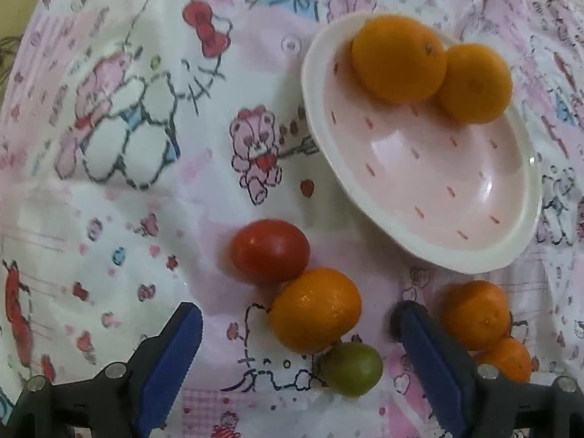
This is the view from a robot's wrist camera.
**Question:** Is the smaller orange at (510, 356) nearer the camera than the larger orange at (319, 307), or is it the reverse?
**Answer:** the larger orange

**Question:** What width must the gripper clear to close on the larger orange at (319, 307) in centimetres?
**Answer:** 4.3 cm

